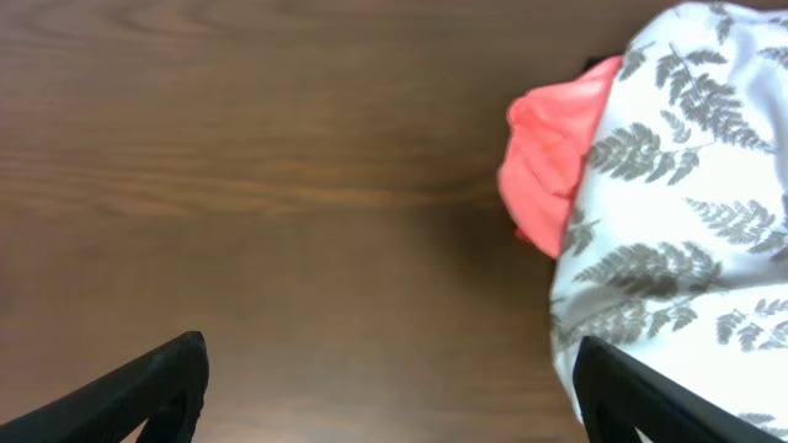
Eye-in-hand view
<question>how should the end effector move to reach the pink cloth near [557, 115], relative to itself
A: 5 inches to the left / 1 inch up / 10 inches forward
B: 5 inches to the right / 1 inch up / 10 inches forward</question>
<answer>B</answer>
<question>If the hand keeps moving straight where it points, how far until the fingertips are level with the patterned cloth near [671, 283]?
A: 3 inches
B: 6 inches</question>
<answer>B</answer>
<question>Can you confirm the patterned cloth near [671, 283] lies to the right of the end effector?
A: No
B: Yes</question>
<answer>B</answer>
